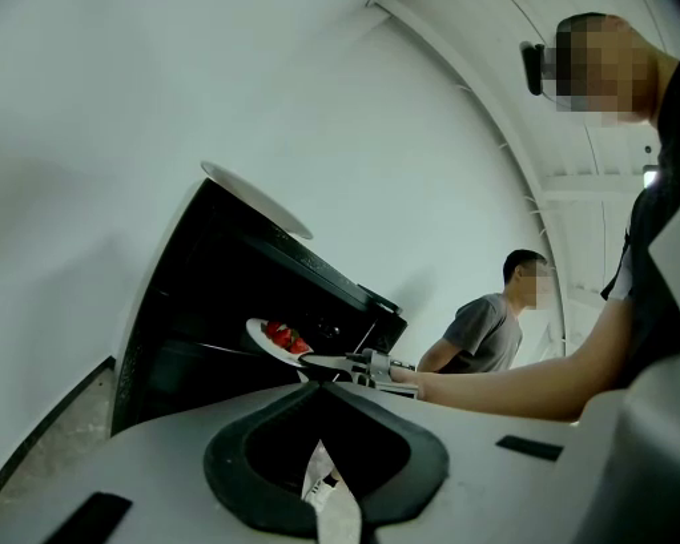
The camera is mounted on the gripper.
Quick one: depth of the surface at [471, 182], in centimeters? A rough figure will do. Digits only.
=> 126
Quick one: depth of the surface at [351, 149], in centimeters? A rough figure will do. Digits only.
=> 94
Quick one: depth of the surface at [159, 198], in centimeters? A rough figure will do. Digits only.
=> 52
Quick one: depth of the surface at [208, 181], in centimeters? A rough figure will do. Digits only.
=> 14
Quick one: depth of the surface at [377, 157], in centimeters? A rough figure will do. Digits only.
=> 99
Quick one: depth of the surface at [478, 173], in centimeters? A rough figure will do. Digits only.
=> 127
